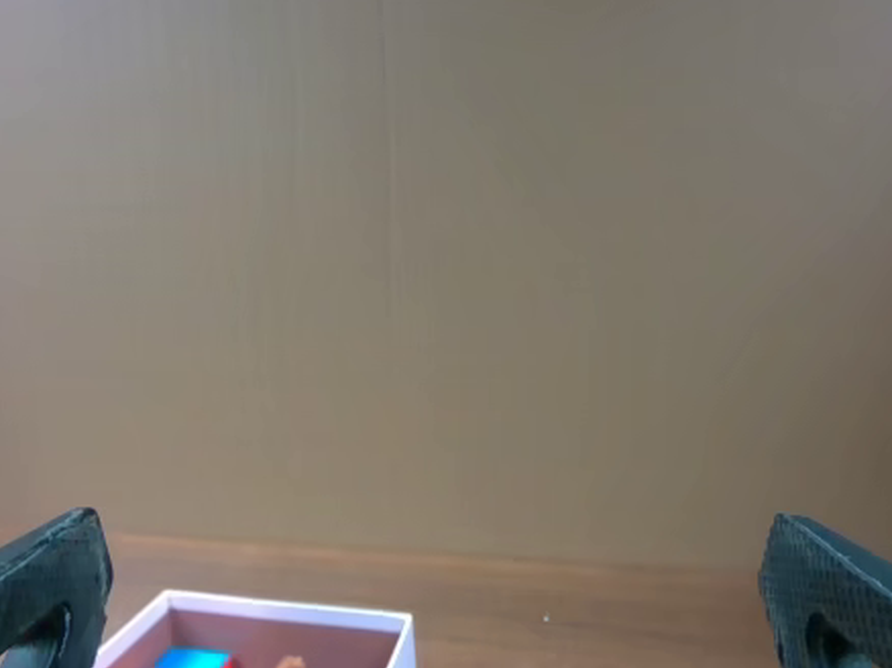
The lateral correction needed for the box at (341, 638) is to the left.
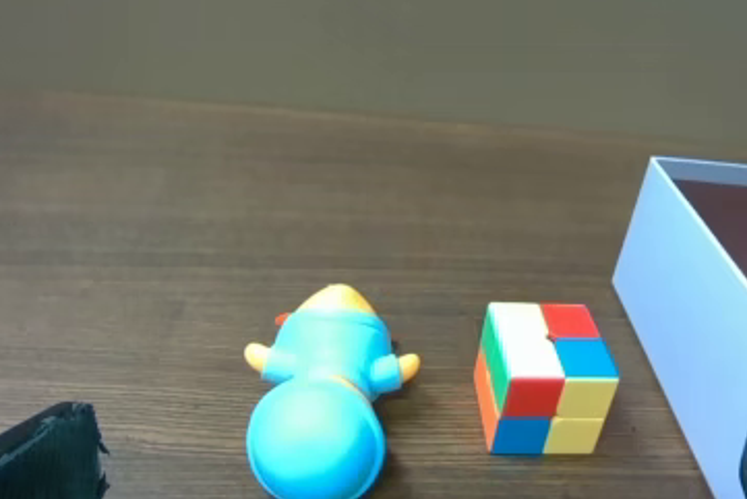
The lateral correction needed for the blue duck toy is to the left.
